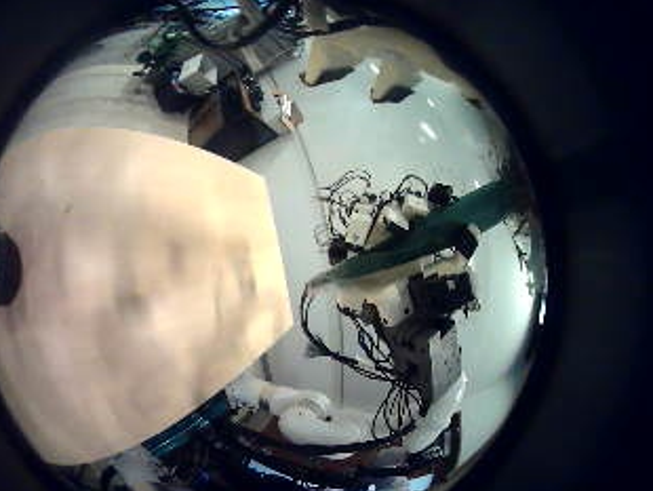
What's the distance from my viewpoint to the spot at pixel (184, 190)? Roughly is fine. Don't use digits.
two hundred ninety-four millimetres
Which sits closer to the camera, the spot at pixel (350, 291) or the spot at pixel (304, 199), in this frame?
the spot at pixel (350, 291)
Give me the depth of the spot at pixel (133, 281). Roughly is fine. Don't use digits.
one hundred thirty-six millimetres
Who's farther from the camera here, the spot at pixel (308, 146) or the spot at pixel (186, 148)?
the spot at pixel (308, 146)
